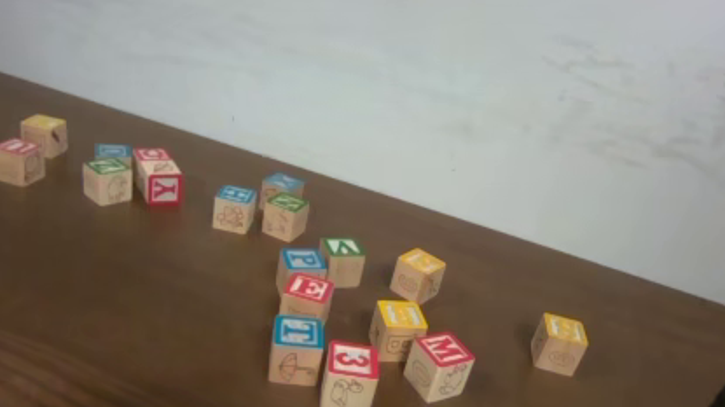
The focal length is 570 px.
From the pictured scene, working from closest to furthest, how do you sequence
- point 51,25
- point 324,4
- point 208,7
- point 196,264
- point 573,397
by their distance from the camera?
point 573,397, point 196,264, point 324,4, point 208,7, point 51,25

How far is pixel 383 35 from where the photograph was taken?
59.8 cm

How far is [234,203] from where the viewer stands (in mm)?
496

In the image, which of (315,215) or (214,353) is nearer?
(214,353)

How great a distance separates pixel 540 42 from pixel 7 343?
50.1 centimetres

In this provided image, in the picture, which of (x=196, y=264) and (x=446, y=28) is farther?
(x=446, y=28)

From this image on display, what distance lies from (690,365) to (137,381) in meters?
0.427

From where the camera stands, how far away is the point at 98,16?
0.698 metres

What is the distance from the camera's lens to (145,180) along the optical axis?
51.5 centimetres

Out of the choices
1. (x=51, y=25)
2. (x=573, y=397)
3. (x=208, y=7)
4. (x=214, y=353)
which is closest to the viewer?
(x=214, y=353)

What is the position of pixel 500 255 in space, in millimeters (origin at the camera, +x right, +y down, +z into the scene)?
(140, 54, 572)

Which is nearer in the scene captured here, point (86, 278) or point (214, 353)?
point (214, 353)

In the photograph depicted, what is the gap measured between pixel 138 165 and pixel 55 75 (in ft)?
1.050

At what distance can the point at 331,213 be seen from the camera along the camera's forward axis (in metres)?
0.578

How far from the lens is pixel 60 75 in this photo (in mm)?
746

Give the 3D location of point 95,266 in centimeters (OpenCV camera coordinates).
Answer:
(-19.8, 4.7, 41.9)

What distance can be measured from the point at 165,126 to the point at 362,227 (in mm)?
307

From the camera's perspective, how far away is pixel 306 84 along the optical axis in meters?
0.643

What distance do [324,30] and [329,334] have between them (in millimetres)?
352

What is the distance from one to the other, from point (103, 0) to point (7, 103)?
165 millimetres

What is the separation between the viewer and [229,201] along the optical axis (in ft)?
1.628

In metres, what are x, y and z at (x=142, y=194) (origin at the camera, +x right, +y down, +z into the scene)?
(-0.204, -0.007, 0.530)

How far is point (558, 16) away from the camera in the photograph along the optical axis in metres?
0.543
